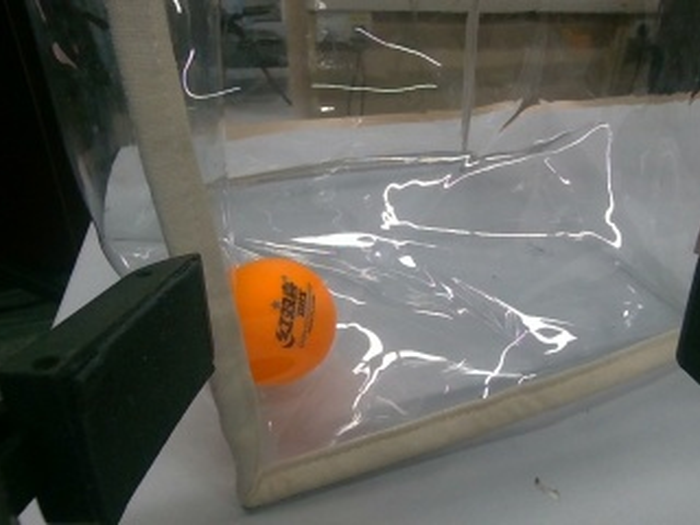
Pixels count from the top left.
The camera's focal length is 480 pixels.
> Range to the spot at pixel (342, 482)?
140 mm.
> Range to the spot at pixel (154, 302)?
75 mm.
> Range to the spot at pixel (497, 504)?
131 mm.
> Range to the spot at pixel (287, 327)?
151 mm.
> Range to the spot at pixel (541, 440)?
148 mm.
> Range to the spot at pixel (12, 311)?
1390 mm.
